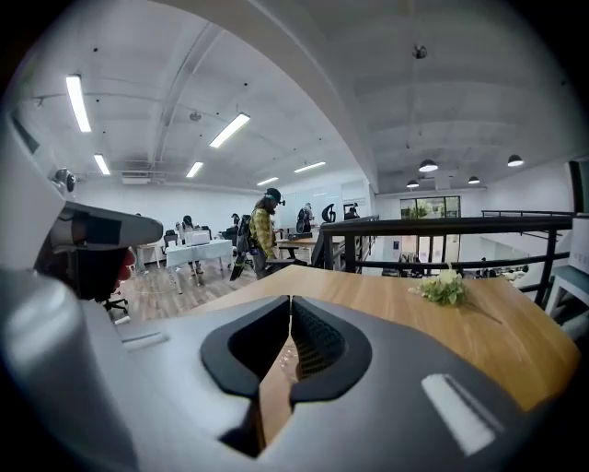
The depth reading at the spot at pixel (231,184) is five hundred ninety-nine centimetres.
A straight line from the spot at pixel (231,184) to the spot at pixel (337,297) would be six hundred seventy-nine centimetres long.
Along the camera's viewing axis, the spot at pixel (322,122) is three hundred thirty-one centimetres out.
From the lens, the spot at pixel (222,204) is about five hundred ninety-eight centimetres away.
